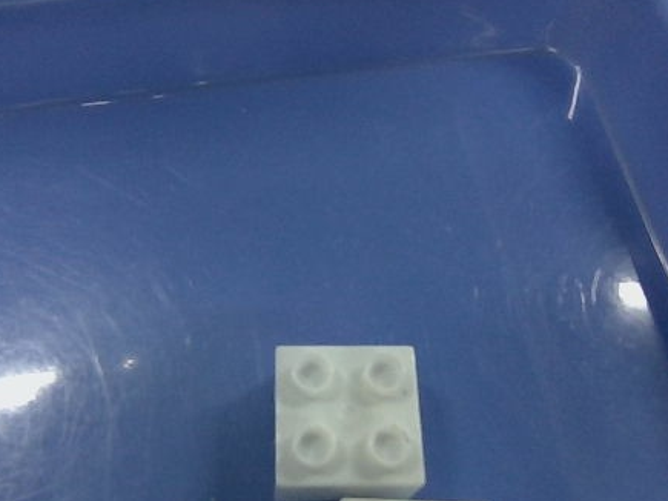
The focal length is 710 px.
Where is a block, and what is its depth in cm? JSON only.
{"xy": [349, 437], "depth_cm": 15.7}
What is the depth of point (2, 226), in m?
0.195
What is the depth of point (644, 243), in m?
0.201
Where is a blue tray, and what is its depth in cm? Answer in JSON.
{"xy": [111, 179], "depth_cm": 20.3}
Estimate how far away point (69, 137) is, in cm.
20.8
